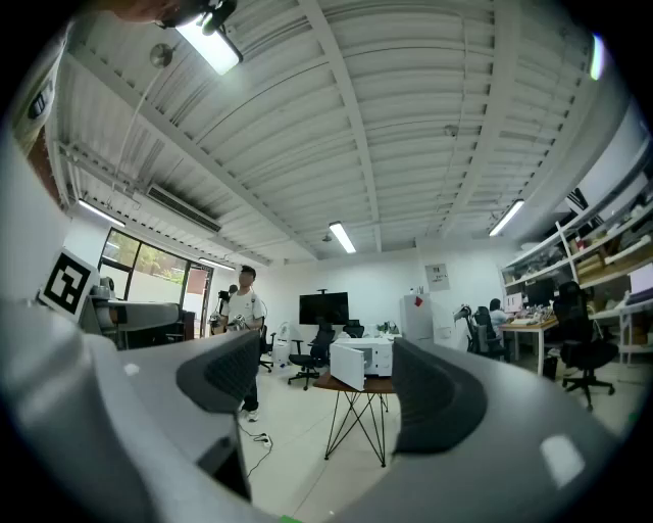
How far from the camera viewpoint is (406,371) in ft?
0.204

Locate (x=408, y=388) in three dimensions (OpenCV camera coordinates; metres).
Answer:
(0.041, 0.065, 0.057)

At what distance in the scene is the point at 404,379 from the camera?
2.45 inches

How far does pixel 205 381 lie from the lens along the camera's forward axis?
0.039m

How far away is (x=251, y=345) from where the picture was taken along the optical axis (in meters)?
0.073

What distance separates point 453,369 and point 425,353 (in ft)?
0.055

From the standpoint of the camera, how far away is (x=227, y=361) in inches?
2.09

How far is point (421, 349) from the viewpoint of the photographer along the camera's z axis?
0.061 m

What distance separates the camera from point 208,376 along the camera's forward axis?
4.1 cm

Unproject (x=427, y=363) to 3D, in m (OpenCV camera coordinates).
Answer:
(0.042, 0.044, 0.050)

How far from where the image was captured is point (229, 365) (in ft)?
0.176

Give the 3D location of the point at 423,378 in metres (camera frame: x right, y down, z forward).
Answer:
(0.042, 0.052, 0.049)

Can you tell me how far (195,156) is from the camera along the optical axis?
1.245 metres
